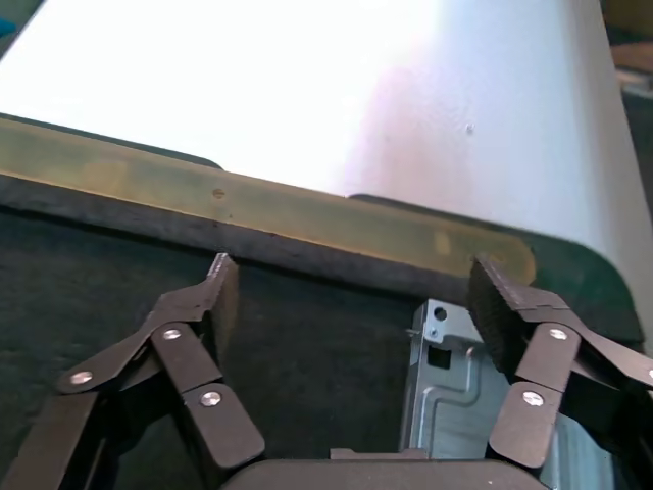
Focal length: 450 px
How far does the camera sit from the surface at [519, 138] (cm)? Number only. 39.7
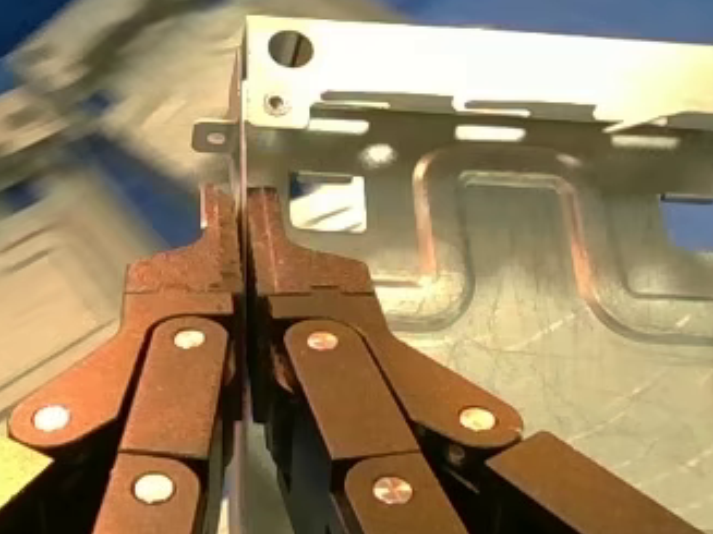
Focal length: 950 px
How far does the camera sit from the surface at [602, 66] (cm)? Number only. 18.3
